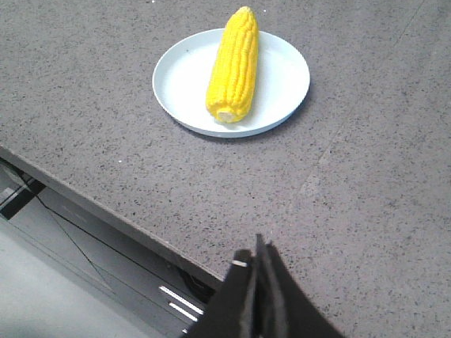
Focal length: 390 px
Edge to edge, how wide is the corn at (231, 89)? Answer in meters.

0.046

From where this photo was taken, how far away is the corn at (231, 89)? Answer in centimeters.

40.7

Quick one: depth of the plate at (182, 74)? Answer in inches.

19.0

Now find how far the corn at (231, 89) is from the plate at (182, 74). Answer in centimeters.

10.4

